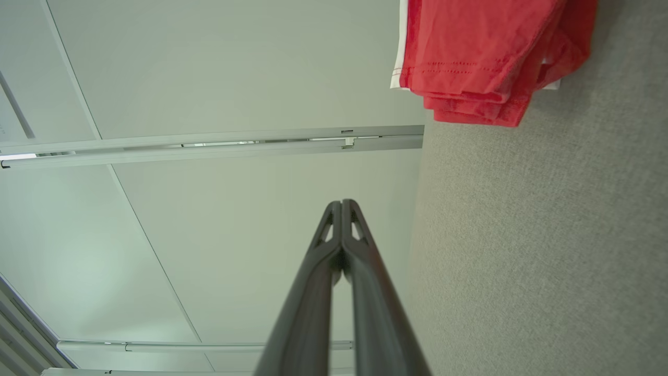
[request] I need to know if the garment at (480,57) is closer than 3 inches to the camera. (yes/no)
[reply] no
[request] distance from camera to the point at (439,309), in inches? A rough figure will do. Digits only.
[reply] 13
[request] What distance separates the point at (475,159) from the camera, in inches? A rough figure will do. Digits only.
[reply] 9
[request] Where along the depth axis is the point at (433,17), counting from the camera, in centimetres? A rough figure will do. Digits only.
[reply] 15
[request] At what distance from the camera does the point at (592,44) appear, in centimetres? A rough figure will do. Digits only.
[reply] 12
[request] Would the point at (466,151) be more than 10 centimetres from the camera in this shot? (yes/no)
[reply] yes
